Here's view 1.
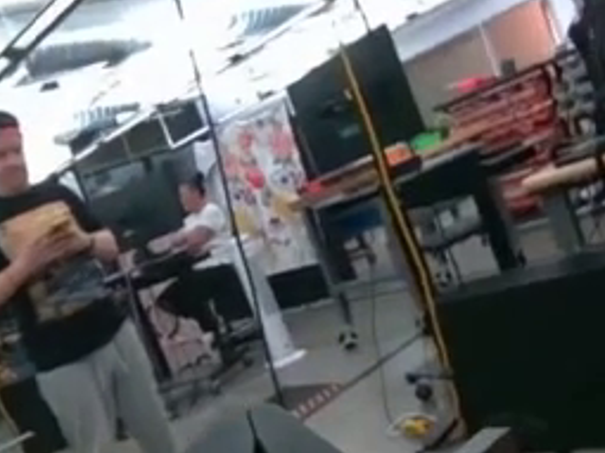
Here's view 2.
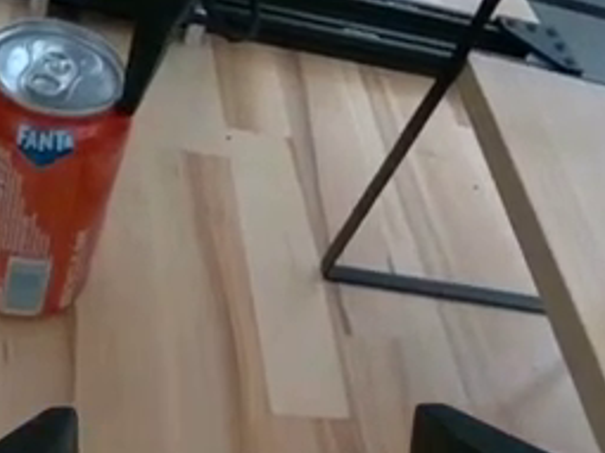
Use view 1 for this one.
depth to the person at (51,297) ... 2.13 metres
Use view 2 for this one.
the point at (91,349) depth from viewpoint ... 0.34 metres
